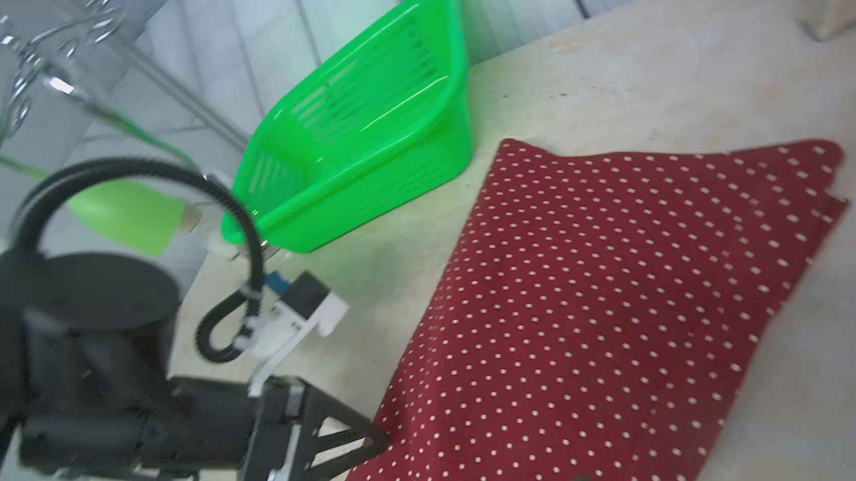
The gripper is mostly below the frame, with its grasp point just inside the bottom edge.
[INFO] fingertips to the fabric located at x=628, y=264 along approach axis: 16 cm
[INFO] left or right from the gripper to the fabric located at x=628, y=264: right
